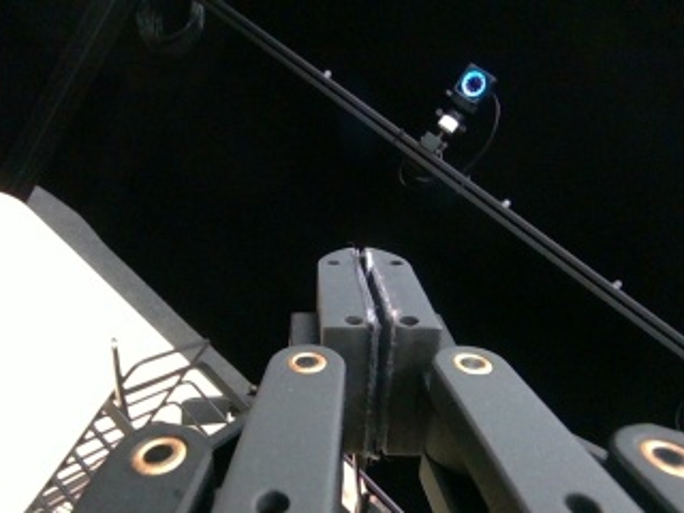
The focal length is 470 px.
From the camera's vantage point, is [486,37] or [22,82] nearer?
[486,37]

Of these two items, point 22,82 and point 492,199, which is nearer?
point 492,199

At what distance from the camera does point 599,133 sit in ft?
3.67

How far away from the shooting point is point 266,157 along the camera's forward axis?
1.32 meters

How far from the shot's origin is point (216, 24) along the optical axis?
132.3 cm

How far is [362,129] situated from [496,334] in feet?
2.10

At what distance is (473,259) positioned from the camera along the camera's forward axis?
3.952 feet

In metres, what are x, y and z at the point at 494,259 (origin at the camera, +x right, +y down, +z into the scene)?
(0.384, 0.008, 1.190)

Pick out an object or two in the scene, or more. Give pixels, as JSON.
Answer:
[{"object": "basket", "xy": [133, 411]}]

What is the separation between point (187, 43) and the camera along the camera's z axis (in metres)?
1.35

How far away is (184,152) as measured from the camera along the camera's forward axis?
1.39 meters

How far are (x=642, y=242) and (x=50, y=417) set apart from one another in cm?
122.3

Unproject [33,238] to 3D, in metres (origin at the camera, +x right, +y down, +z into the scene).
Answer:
(-0.339, -0.020, 0.490)

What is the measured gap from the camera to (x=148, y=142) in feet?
4.64

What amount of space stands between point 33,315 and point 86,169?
1267mm

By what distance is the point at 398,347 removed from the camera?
0.08 m

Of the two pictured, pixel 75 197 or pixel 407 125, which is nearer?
pixel 407 125

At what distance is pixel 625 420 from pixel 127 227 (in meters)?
1.50
